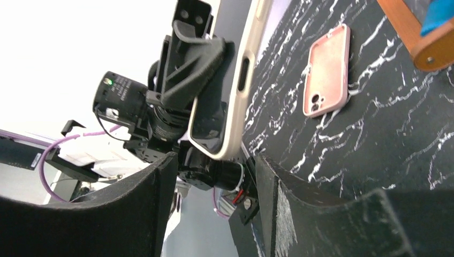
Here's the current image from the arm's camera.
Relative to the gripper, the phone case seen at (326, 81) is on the right.
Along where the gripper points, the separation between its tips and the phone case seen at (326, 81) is 21.0 cm.
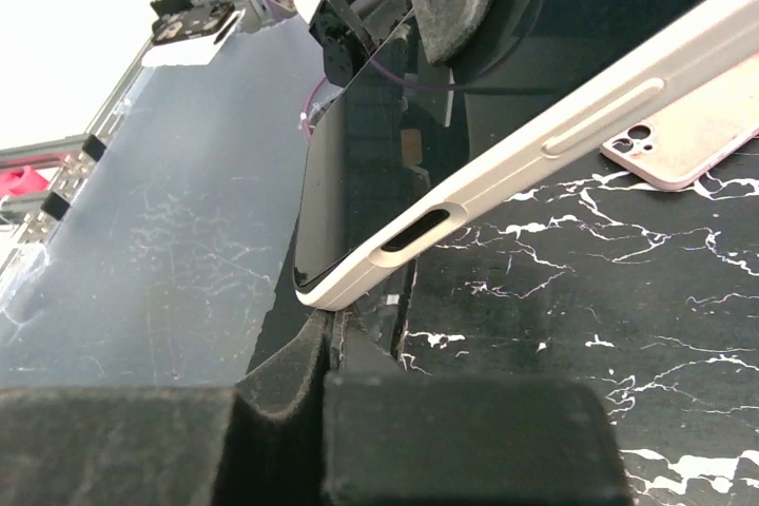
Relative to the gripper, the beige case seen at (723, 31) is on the right.
